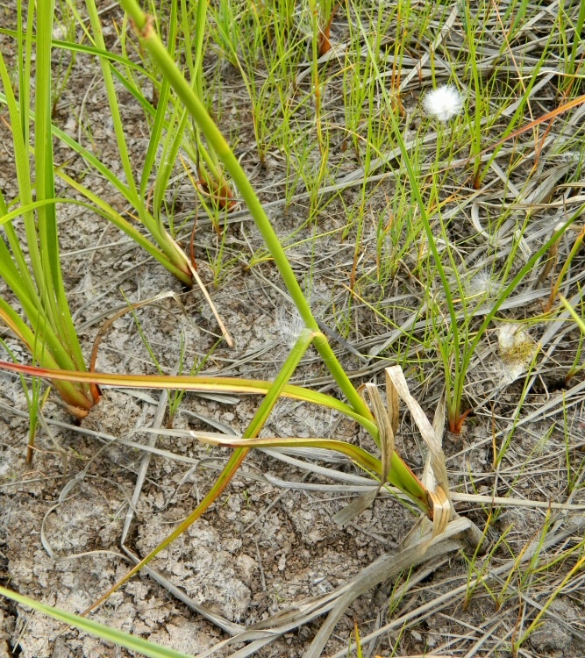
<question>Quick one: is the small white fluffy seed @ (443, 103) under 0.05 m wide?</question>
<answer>yes</answer>
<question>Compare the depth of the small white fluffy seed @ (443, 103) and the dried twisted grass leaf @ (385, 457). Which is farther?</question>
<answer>the small white fluffy seed</answer>
